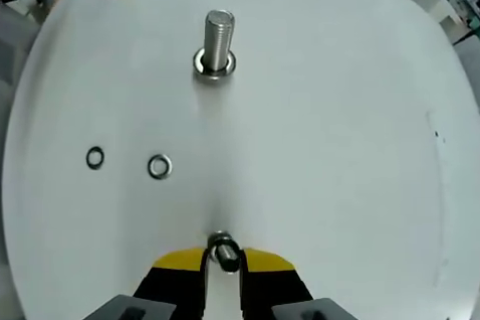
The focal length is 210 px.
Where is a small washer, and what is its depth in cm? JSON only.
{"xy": [160, 159], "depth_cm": 16.0}
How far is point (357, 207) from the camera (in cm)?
16.3
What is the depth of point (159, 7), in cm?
19.3
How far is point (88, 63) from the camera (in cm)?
17.3
